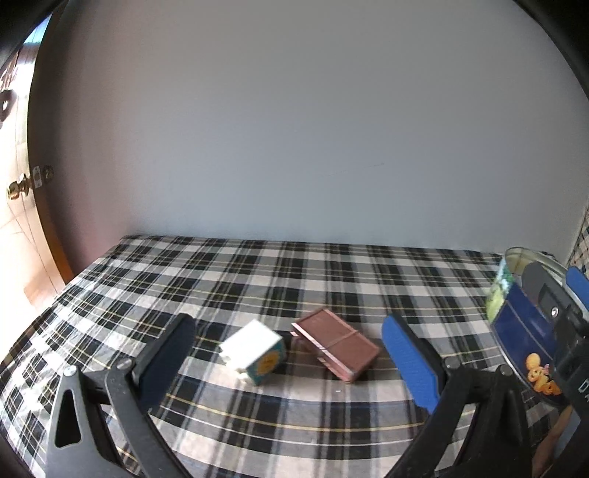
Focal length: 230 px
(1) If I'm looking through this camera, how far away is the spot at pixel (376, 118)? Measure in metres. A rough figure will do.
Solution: 0.27 m
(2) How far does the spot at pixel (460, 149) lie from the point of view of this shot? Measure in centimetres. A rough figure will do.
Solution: 26 cm
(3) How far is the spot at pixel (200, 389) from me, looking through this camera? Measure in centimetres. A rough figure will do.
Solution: 15 cm
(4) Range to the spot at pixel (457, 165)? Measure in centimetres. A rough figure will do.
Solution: 28 cm
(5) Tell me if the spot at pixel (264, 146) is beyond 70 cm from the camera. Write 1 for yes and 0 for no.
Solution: 0
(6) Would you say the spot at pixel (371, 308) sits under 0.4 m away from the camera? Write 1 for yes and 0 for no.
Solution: 1
